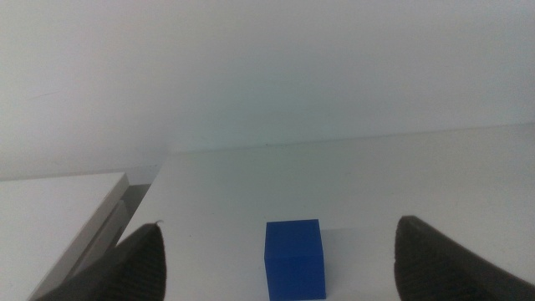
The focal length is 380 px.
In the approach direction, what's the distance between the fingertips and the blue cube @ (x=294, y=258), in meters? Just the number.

0.158

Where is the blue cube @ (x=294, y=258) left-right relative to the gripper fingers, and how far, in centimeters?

right by 1.9

